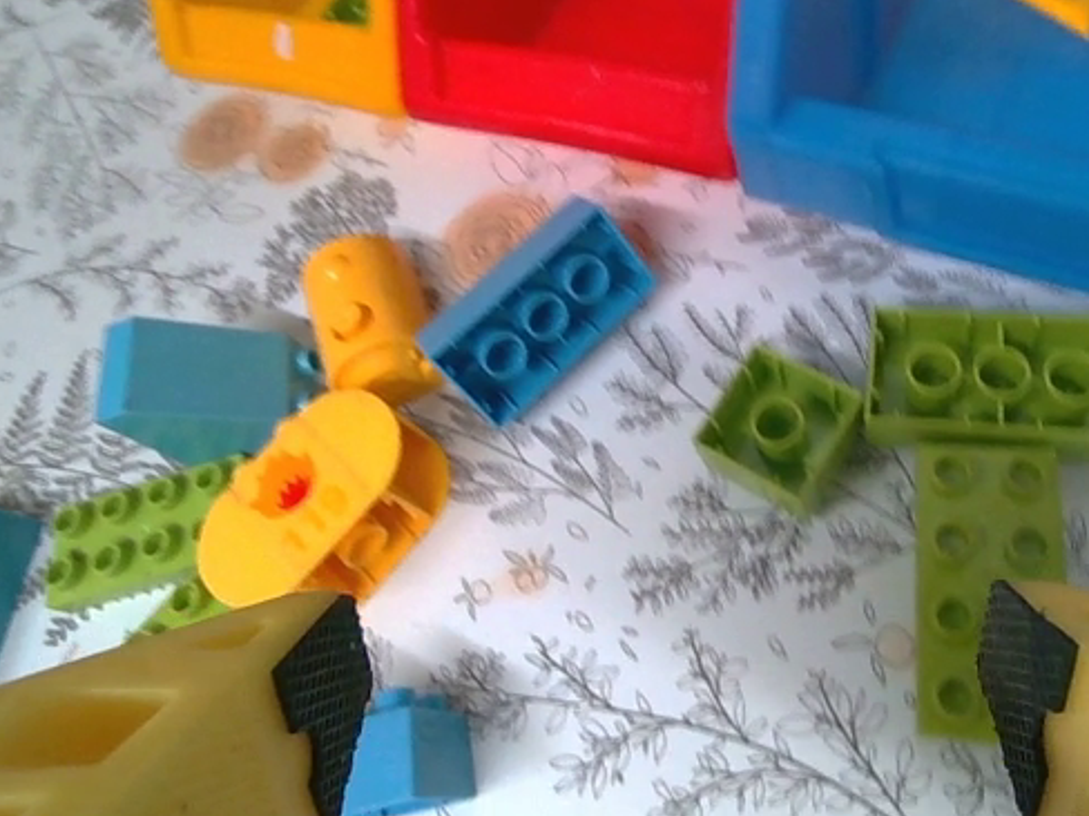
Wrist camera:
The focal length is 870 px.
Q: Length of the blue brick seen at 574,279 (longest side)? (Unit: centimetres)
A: 6.3
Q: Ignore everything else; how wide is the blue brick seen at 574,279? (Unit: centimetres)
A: 3.6
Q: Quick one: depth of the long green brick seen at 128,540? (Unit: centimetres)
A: 25.7
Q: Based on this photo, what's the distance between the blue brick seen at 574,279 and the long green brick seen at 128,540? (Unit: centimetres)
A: 15.5
